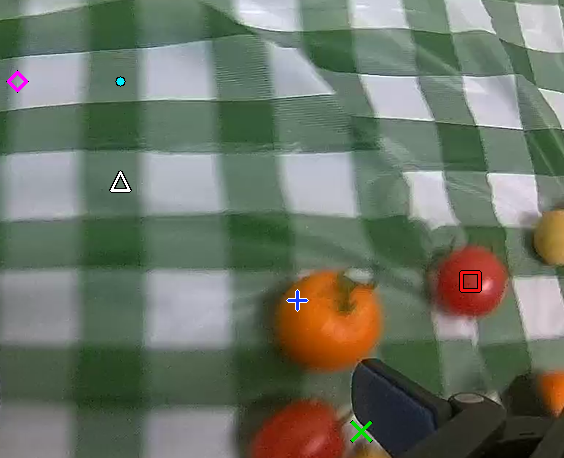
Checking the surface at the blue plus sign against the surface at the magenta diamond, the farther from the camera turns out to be the surface at the magenta diamond.
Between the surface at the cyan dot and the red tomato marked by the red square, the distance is 7.1 inches.
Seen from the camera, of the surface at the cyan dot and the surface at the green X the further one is the surface at the cyan dot.
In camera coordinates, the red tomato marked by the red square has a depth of 8.6 inches.
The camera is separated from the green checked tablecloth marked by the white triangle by 8.7 inches.
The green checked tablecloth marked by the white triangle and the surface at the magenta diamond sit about 3.0 inches from each other.
